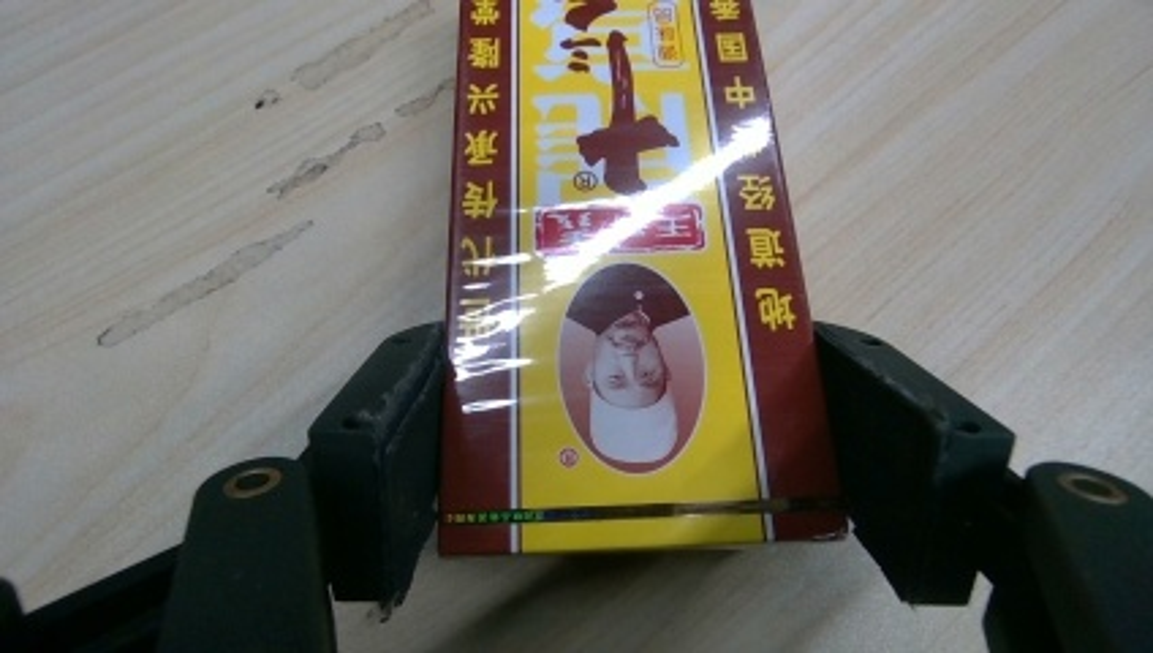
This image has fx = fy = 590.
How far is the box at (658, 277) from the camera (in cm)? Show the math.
Physical size: about 5.3 cm
Endpoints: (450, 277), (800, 277)
Size in the image = 800 - 450 = 350 px
Depth = focal length * physical size / size in the image = 590 * 5.3 / 350 = 8.9 cm
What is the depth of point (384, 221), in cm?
12.8
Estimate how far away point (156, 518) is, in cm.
10.6
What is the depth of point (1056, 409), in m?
0.11
